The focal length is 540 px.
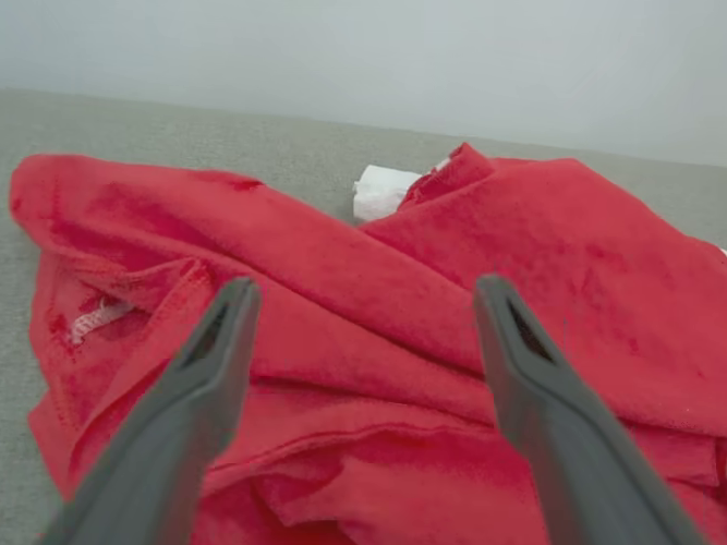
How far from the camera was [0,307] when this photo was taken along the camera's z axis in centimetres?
21.1

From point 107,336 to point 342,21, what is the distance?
0.426m

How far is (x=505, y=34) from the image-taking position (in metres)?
0.562

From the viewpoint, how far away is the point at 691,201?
1.478 ft

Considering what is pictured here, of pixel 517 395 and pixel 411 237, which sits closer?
pixel 517 395

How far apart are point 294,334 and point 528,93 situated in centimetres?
53.3

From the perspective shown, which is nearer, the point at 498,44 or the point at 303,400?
the point at 303,400

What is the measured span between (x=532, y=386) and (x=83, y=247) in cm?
18.3

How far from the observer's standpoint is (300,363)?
0.194 meters

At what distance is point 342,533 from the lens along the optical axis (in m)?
0.172

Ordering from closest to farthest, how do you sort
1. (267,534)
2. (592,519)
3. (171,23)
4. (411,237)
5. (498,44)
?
(592,519) < (267,534) < (411,237) < (171,23) < (498,44)

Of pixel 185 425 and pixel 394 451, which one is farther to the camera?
pixel 394 451

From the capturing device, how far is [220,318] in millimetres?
95

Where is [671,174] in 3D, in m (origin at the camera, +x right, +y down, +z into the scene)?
(0.284, -0.090, 0.493)

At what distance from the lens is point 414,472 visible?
0.180 metres

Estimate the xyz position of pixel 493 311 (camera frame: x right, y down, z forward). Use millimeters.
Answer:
(22, 7, 94)

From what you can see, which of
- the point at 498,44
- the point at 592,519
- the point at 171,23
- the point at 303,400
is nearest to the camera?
the point at 592,519

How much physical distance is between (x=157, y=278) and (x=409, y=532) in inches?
4.69

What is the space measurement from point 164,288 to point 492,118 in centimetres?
53.3

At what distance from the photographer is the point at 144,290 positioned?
197mm

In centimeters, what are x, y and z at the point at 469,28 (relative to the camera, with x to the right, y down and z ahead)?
(11.2, -25.8, 54.9)

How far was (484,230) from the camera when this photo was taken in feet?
0.760

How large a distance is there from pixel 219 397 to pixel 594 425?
2.06 inches
